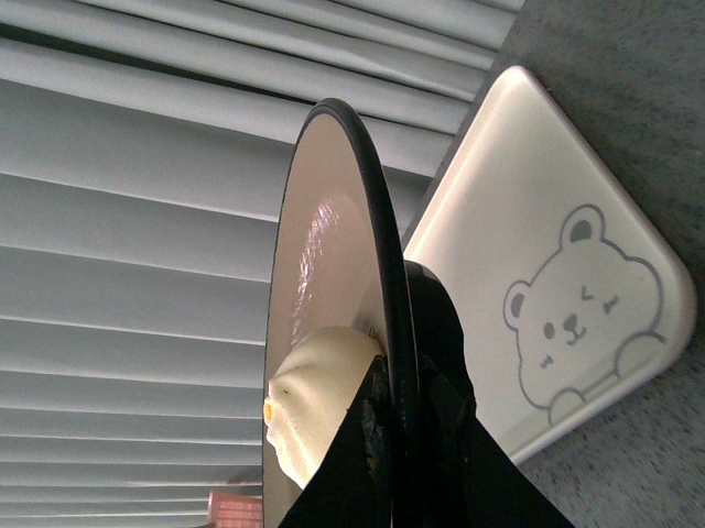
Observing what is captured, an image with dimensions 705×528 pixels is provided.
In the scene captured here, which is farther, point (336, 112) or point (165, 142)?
point (165, 142)

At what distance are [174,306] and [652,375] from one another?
1.994 feet

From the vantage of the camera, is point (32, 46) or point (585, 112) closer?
point (585, 112)

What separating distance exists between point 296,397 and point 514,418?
185 mm

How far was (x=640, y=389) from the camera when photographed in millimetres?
195

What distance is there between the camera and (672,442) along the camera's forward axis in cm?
17.8

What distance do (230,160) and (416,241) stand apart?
0.728 ft

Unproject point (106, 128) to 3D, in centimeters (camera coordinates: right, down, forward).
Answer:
(-24.6, -14.1, 43.4)

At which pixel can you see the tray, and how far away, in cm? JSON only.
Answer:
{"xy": [552, 285], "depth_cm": 26.2}

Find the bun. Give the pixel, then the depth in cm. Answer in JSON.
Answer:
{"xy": [320, 403], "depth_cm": 13.3}

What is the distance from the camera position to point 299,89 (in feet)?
1.325

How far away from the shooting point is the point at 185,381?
76.6cm

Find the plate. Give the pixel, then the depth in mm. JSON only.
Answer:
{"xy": [332, 242], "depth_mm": 203}

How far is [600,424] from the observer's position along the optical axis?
0.213m

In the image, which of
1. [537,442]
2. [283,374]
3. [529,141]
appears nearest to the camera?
[283,374]

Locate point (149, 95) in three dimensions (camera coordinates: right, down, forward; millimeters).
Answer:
(-183, -157, 392)

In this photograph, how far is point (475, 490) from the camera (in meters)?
0.061

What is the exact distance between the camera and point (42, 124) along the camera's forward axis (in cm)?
42.3

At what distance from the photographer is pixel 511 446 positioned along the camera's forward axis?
271 millimetres

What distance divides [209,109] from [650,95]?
0.346 meters
